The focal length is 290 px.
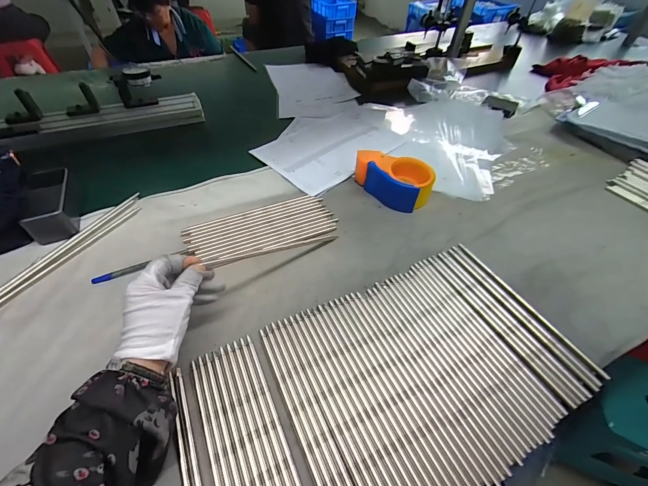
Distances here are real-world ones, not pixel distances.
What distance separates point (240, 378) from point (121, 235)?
312mm

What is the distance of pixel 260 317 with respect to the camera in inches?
14.74

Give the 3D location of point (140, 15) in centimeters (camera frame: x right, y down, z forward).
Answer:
(-94.7, -117.3, 150.9)

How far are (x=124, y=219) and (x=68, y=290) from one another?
0.13 metres

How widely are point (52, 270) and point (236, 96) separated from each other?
2.273 feet

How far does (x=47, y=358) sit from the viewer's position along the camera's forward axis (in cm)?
34.2

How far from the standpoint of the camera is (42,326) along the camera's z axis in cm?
36.3

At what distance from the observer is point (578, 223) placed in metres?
0.48

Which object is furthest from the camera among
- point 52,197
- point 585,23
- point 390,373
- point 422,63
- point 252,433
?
point 585,23

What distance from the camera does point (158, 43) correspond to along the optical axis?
5.476ft

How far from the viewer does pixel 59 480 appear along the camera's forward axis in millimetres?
193

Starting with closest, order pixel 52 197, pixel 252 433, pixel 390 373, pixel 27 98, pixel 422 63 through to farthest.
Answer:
1. pixel 252 433
2. pixel 390 373
3. pixel 52 197
4. pixel 27 98
5. pixel 422 63

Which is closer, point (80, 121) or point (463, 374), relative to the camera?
point (463, 374)

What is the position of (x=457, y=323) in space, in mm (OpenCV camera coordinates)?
(171, 102, 374)

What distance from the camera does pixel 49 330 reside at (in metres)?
0.36

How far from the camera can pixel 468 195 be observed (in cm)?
54.5

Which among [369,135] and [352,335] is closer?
[352,335]

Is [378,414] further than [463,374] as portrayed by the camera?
No

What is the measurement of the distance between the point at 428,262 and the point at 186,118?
2.107 feet

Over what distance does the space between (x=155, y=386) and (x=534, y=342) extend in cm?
41.9

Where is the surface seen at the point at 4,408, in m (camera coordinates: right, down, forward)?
(-0.333, 0.172, 0.305)

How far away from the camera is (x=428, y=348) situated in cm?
34.9

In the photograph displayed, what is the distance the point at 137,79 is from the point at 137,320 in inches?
24.92
